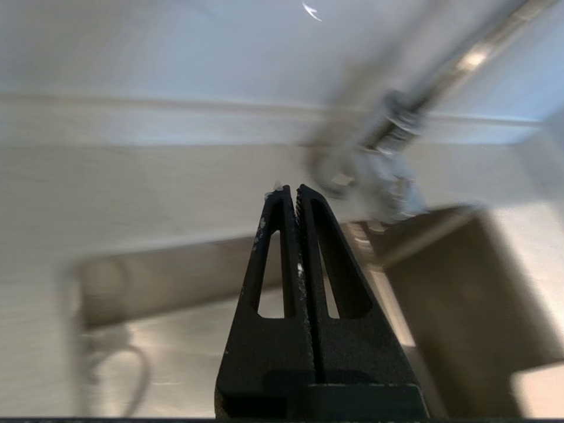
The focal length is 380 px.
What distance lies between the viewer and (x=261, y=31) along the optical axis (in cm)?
31.2

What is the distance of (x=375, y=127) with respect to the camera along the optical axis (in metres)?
0.32

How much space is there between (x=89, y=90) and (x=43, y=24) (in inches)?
2.36

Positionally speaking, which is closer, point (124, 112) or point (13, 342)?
point (13, 342)

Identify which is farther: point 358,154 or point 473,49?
point 358,154

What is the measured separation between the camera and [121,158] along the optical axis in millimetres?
332

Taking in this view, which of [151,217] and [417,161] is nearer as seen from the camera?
[151,217]

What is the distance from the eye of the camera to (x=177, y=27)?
11.09 inches

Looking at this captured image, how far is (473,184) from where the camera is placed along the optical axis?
622mm

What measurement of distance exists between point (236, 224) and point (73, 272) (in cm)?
14.1

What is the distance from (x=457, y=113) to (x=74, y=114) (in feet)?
1.60

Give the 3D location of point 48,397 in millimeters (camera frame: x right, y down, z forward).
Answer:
(-139, 110, 215)

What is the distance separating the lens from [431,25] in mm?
375

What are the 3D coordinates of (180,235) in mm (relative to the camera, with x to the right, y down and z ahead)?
(-88, 22, 322)

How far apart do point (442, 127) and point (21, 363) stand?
569 millimetres

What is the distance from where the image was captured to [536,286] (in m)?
0.57

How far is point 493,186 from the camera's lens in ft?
2.10

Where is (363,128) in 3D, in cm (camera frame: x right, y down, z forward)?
(7.0, -7.3, 34.3)

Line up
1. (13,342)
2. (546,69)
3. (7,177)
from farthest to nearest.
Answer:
(546,69) → (7,177) → (13,342)

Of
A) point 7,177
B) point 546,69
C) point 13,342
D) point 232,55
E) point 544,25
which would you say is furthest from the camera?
point 546,69

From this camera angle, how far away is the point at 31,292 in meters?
0.24

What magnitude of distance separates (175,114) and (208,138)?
1.75 inches

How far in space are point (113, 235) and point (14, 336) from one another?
0.10m
